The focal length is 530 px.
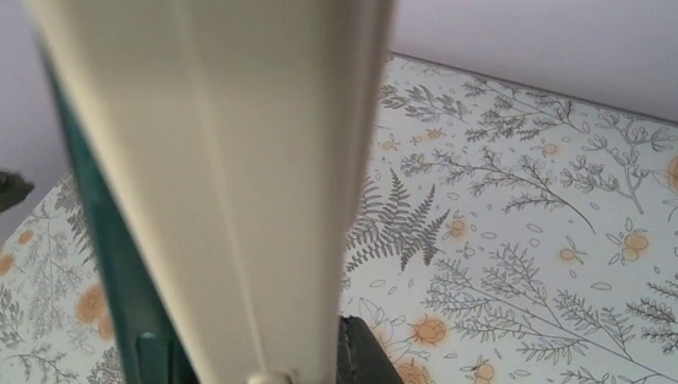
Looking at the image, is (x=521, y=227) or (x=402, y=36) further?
(x=402, y=36)

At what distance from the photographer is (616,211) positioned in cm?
37.7

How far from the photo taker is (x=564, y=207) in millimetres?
392

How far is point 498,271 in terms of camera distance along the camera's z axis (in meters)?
0.39

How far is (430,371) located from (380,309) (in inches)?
2.26

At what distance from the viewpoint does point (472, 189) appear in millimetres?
426

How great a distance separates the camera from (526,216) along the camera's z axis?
0.40 metres

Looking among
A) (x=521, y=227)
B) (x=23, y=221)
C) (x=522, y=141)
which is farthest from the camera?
(x=23, y=221)

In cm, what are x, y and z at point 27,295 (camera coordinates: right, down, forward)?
(-34.2, 11.4, 55.7)

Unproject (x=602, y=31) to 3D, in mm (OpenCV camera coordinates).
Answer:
(181, -111, 372)

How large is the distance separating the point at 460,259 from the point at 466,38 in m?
0.20

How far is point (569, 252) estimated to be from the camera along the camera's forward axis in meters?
0.37

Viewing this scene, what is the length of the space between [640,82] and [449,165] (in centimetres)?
14.8

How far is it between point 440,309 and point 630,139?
0.614ft

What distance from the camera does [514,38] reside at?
430mm

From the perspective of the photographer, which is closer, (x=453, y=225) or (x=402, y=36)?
(x=453, y=225)

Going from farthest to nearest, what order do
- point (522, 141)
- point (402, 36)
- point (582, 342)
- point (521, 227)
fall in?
point (402, 36) → point (522, 141) → point (521, 227) → point (582, 342)

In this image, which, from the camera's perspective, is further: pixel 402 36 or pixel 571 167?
pixel 402 36

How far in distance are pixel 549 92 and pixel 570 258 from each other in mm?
149

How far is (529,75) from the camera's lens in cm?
45.9

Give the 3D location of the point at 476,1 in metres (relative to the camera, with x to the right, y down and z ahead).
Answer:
(0.108, -0.151, 0.419)

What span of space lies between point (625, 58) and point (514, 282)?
176mm

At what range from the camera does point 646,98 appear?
401 millimetres
